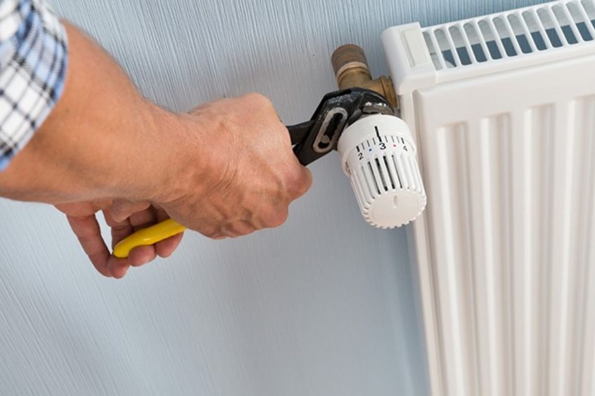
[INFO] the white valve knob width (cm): 4.5
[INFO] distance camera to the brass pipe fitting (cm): 78.8
